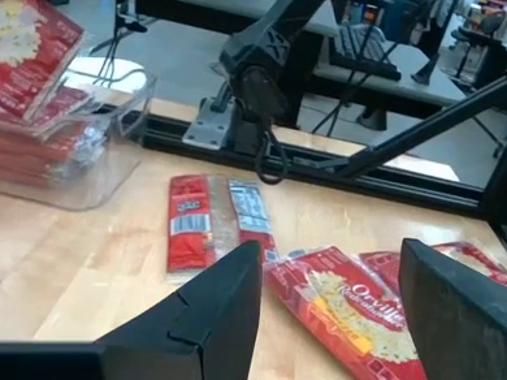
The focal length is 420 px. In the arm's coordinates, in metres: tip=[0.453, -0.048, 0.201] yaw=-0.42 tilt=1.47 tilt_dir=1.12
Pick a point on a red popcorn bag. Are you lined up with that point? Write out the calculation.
Red popcorn bag: pixel (219, 219)
Where the gripper would land if lowered straight down: below the image
Error right in the image ~ -0.051 m
Error up in the image ~ 0.284 m
Image right, in the arm's axes = (cos(yaw), sin(yaw)) = (cos(-0.42), sin(-0.42)) = (0.913, -0.408)
Image up, in the arm's axes = (-sin(yaw), cos(yaw)) = (0.408, 0.913)
Move = error right * image right + error up * image up = -0.051 * (0.913, -0.408) + 0.284 * (0.408, 0.913) = (0.069, 0.280) m
Goal = tip + move = (0.453, -0.048) + (0.069, 0.280) = (0.522, 0.232) m
Length of the move = sqrt(0.069**2 + 0.280**2) = 0.288 m
Lined up (within 0.02 m)? 0.288 >= 0.02, so no
